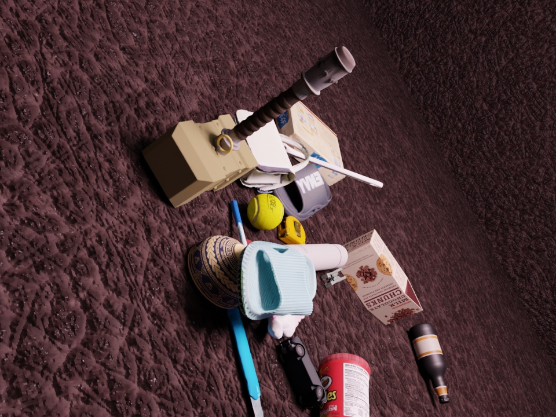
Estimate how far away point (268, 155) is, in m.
1.012
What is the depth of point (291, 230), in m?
1.028
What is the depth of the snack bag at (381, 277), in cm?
118.1
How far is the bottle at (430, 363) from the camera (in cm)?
125.1
